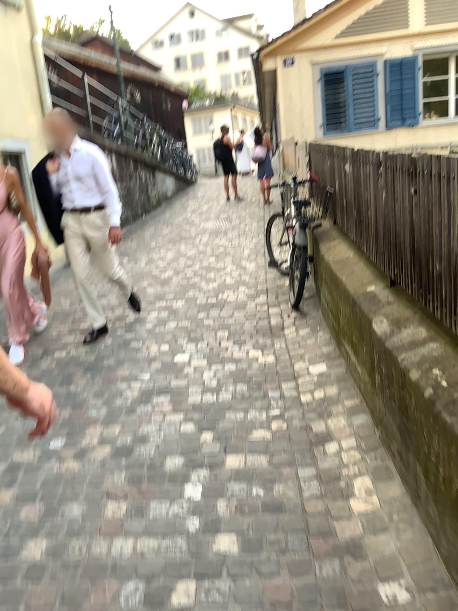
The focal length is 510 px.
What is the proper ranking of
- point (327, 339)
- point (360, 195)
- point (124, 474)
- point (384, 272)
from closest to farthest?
point (124, 474) → point (384, 272) → point (360, 195) → point (327, 339)

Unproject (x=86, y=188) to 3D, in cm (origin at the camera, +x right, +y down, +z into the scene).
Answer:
(-107, -86, 380)

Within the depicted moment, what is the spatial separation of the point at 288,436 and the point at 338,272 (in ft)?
3.59

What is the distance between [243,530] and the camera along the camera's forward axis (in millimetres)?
1975

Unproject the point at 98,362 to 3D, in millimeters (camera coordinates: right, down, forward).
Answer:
(-933, 417, 3605)

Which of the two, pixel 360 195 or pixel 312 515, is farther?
pixel 360 195

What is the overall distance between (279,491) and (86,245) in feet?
8.41

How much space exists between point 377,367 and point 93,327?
256cm

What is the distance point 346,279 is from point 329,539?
1489 mm

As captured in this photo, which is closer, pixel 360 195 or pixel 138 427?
pixel 138 427

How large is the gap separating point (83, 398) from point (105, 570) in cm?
140

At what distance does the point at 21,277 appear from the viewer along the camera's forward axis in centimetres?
380

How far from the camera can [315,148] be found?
473 cm

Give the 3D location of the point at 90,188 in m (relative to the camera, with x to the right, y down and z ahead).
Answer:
(-1.04, -0.86, 3.80)

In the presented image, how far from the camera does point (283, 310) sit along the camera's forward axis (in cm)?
431

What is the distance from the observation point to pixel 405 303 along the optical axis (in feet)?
7.50

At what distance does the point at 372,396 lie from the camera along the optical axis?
7.85 ft

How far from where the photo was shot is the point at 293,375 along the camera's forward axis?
10.4 feet

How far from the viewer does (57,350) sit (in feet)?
12.7

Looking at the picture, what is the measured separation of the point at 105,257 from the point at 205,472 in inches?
86.1

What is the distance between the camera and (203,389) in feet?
10.2

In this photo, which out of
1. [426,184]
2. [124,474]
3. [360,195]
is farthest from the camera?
[360,195]

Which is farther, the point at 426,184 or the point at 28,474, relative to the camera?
the point at 28,474
